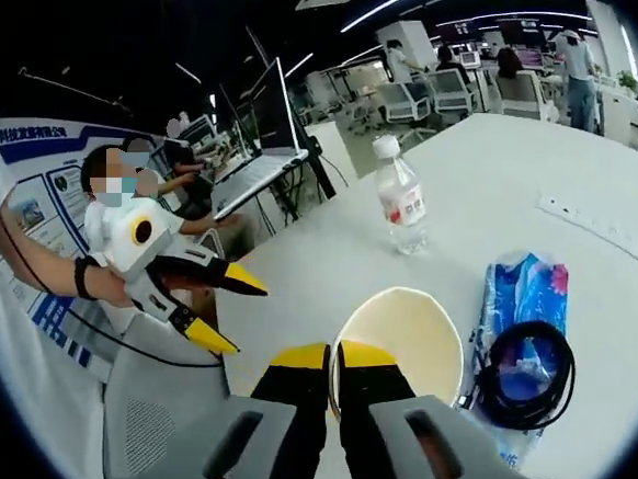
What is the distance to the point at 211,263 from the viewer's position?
0.223 metres

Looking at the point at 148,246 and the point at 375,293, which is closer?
the point at 148,246

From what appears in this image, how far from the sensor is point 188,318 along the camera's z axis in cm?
17.1

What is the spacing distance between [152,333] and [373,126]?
4803 mm

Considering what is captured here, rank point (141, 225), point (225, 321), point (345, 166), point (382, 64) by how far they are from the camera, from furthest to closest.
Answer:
point (382, 64) → point (345, 166) → point (225, 321) → point (141, 225)

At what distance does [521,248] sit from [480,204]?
0.131 metres

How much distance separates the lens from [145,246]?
0.572ft

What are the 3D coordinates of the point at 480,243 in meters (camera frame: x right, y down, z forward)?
(0.237, 0.006, 0.281)

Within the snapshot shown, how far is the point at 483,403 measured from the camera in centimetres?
11.6

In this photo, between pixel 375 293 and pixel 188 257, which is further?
pixel 375 293

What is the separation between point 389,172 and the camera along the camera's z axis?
26.8 cm

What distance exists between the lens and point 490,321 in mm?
177

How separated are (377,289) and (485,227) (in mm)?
202

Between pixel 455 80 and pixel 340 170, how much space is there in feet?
5.880

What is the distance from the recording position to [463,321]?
214 millimetres

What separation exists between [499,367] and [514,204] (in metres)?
0.309

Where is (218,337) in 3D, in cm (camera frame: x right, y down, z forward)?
(-8.6, 8.3, 17.2)

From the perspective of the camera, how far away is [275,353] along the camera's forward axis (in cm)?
29.3

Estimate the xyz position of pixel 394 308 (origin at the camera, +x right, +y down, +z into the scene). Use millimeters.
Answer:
(37, 35, 109)

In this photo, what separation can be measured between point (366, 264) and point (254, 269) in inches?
9.94

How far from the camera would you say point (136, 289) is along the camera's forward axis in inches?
6.64

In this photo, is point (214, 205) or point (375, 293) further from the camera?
point (214, 205)

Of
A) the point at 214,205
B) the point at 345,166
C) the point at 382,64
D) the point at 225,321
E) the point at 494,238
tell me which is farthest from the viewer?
the point at 382,64
